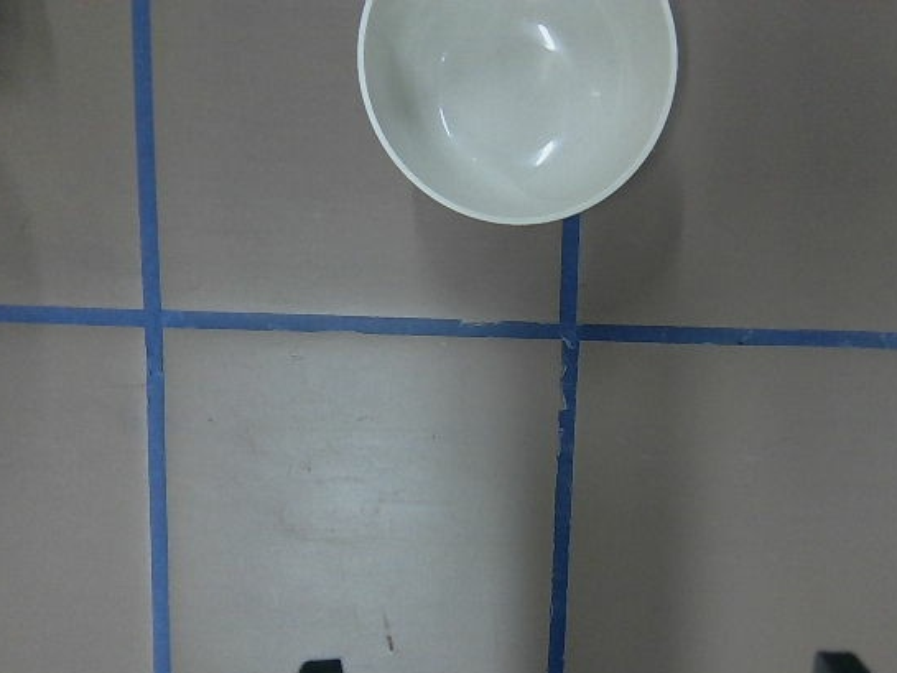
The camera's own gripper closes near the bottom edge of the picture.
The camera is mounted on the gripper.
the bowl seen at column 519, row 111 relative offset (hand frame) = left 12 mm / up 186 mm / forward 289 mm
